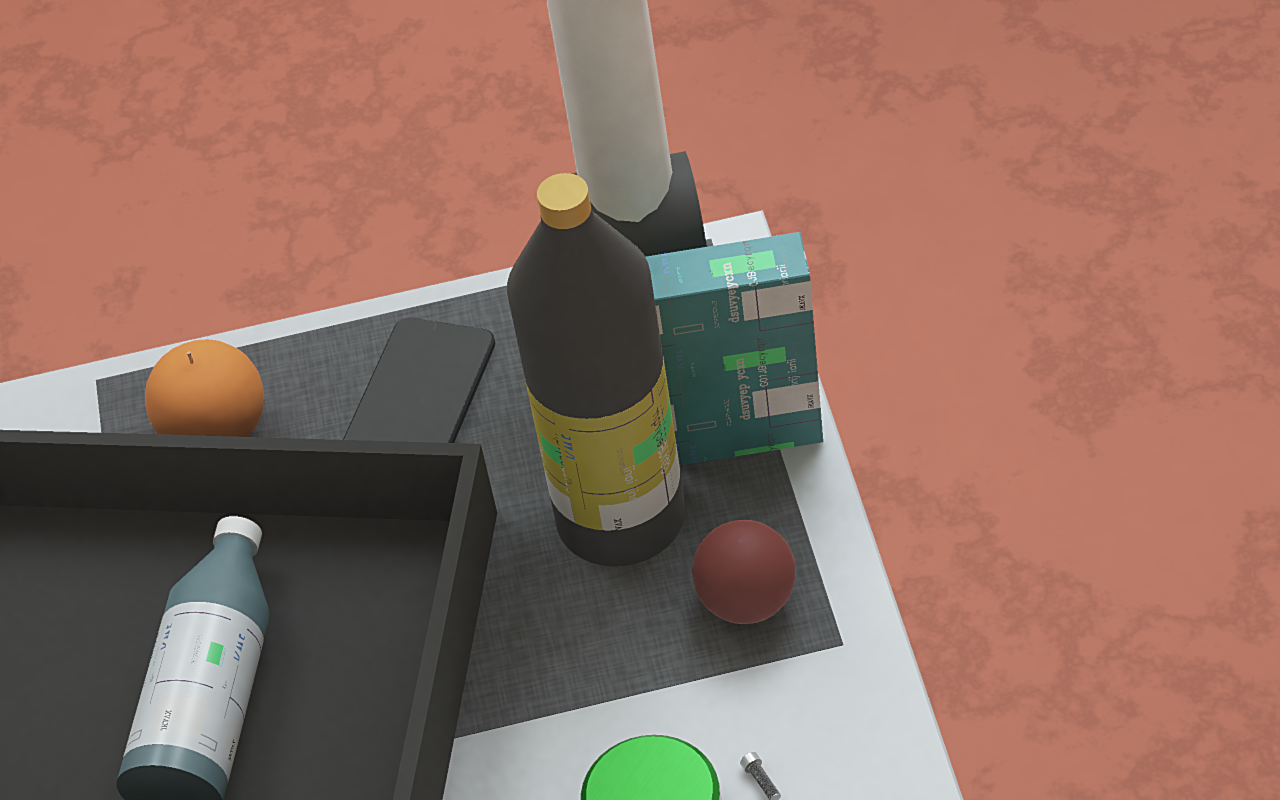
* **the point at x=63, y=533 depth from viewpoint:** 1.83 metres.
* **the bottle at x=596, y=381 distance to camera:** 1.62 metres.
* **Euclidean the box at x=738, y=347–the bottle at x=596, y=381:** 0.14 metres.
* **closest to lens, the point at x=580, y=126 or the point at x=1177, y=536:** The point at x=580, y=126.
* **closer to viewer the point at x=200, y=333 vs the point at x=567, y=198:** The point at x=567, y=198.
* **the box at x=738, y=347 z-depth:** 1.73 metres.
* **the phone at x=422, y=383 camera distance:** 1.87 metres.
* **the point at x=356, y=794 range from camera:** 1.67 metres.
